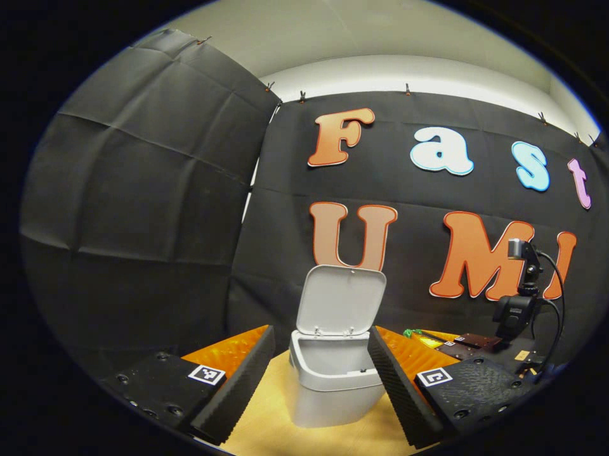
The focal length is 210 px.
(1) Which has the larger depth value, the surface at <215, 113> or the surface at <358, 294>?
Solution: The surface at <215, 113> is further away.
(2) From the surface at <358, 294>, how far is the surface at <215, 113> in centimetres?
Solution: About 87.5 centimeters, straight-line.
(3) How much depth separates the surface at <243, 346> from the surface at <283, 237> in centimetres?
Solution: Close to 72.7 centimeters.
